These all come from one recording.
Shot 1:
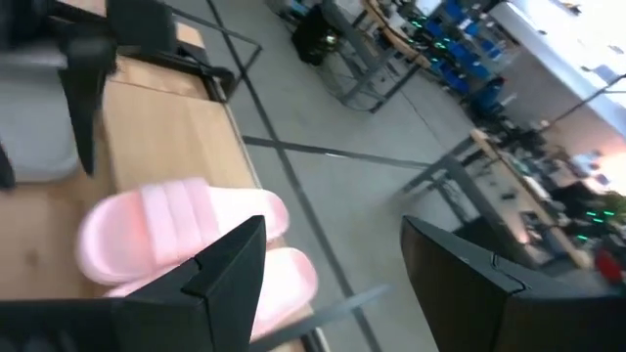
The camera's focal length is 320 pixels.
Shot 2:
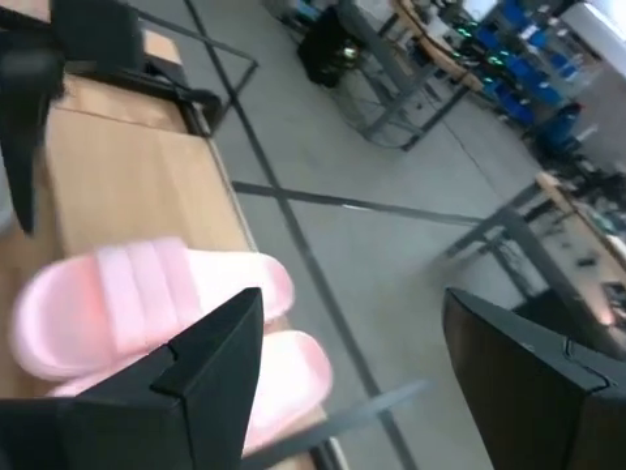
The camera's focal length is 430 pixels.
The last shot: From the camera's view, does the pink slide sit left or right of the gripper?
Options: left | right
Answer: left
